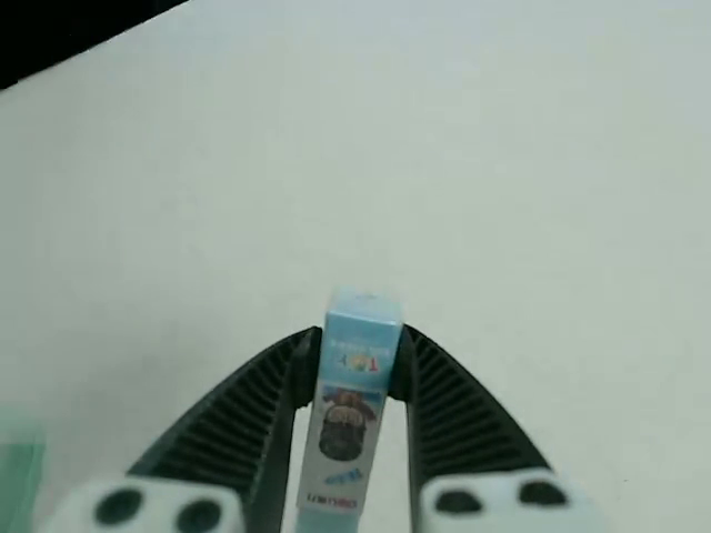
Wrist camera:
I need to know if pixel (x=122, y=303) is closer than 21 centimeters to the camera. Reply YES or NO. NO.
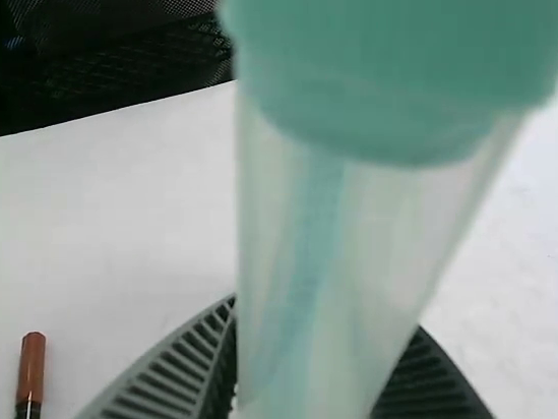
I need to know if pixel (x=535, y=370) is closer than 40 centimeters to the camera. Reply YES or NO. YES.
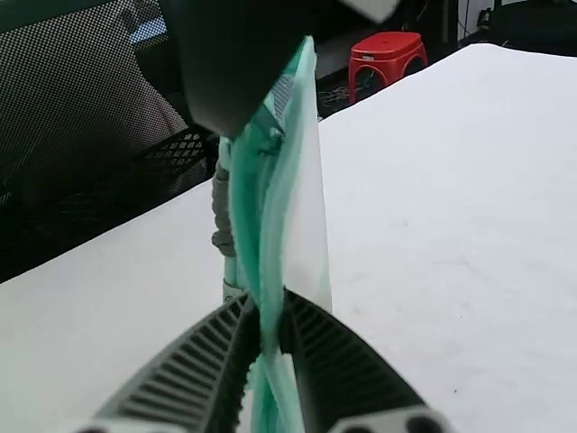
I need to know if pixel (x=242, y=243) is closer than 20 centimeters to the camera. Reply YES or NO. YES.
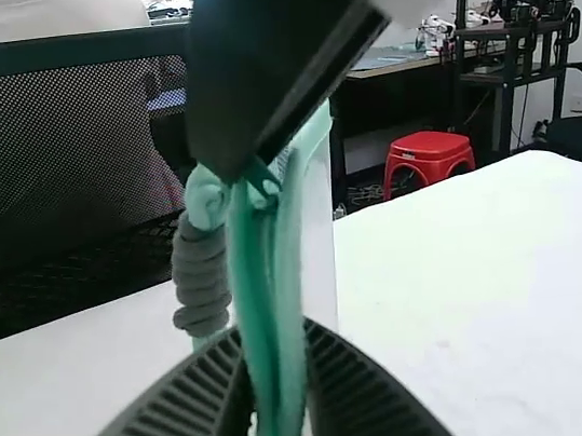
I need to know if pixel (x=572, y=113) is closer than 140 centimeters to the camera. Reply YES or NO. NO.
